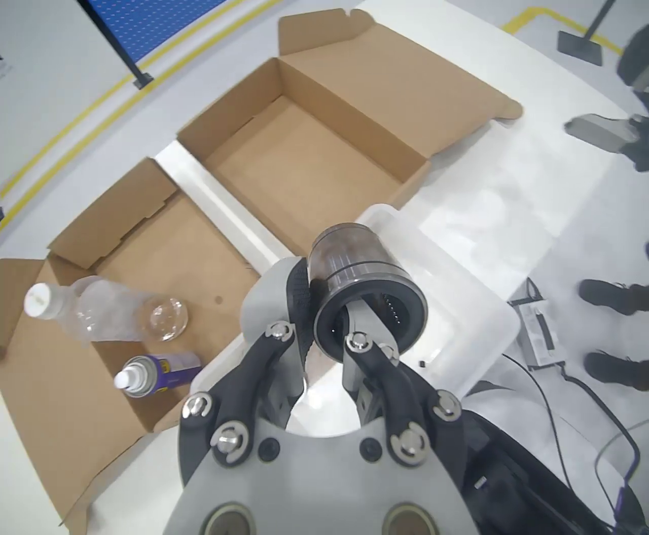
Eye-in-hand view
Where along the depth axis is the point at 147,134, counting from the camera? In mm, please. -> Roughly 1513 millimeters.
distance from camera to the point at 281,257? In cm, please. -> Maybe 37.3 centimeters.
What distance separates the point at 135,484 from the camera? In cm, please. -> Its depth is about 31.4 centimeters.
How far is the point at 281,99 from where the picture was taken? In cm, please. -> Its depth is about 44.1 centimeters.
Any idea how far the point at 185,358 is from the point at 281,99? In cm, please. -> I'd say 46.8 centimeters.
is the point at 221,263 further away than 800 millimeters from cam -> No
